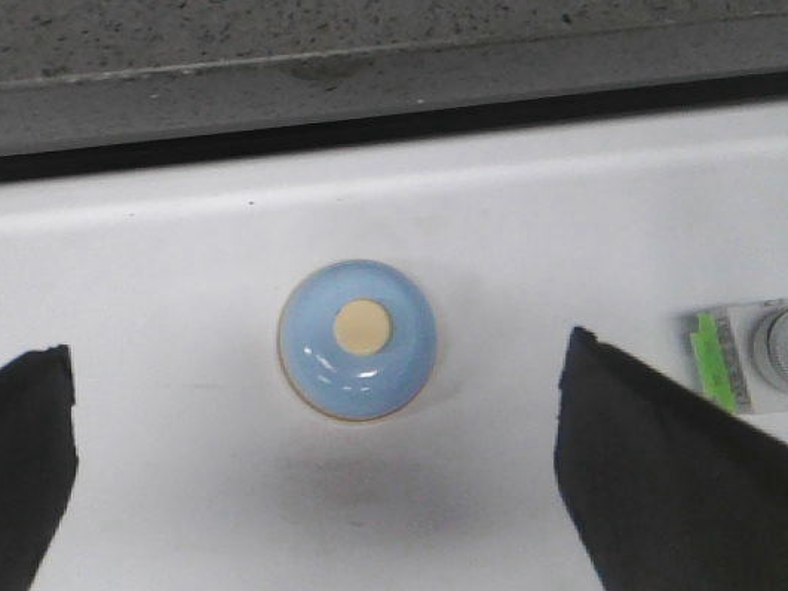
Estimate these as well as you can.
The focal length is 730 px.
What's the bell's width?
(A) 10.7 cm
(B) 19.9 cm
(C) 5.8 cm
(C) 5.8 cm
